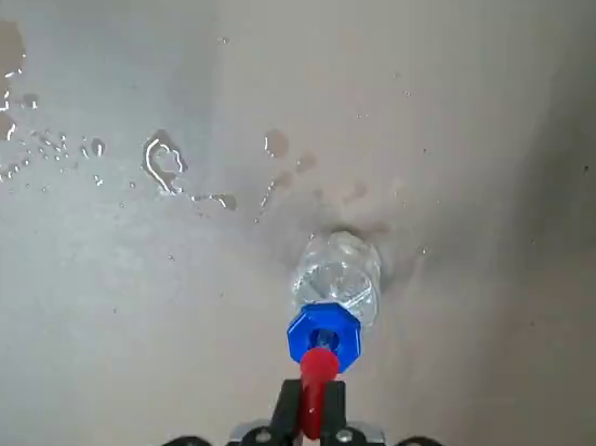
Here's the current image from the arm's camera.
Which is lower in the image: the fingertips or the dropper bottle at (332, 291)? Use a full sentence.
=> In the image, the fingertips appear lower than the dropper bottle at (332, 291).
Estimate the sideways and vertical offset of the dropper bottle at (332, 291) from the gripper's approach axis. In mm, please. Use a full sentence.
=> In the gripper's frame, pointing the fingers straight at the dropper bottle at (332, 291) calls for a shift of 5 millimeters right and 24 millimeters up.
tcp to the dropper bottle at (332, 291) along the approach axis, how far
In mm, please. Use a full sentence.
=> Moving straight along its axis, the tool tip reaches the level of the dropper bottle at (332, 291) after 85 millimeters.
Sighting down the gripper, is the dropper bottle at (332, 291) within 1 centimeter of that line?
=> no
